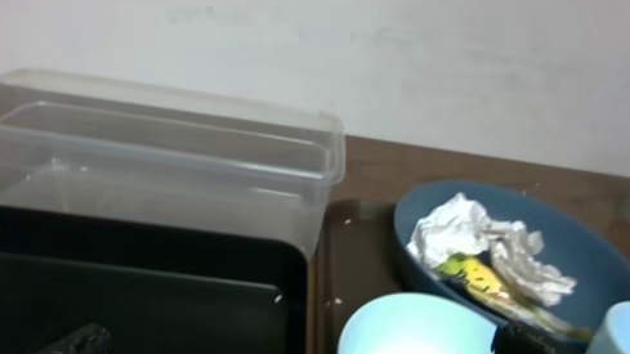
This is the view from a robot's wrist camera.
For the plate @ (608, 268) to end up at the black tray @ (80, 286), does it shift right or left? left
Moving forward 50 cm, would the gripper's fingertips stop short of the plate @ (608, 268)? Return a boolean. False
